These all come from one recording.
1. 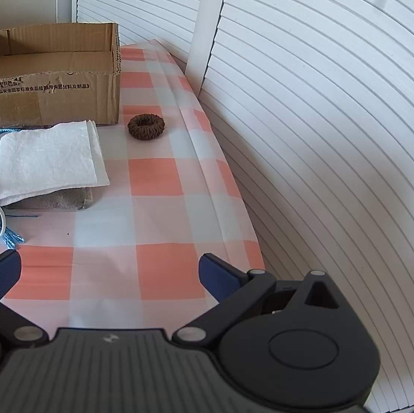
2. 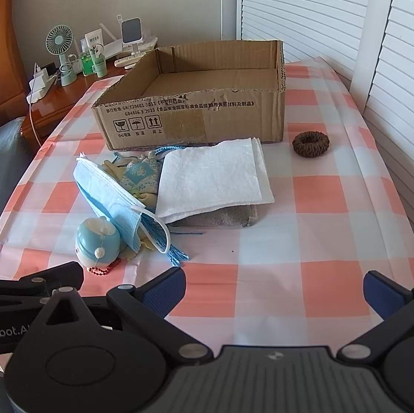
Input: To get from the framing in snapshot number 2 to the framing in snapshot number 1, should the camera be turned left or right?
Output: right
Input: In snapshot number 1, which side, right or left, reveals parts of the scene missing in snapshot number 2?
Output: right
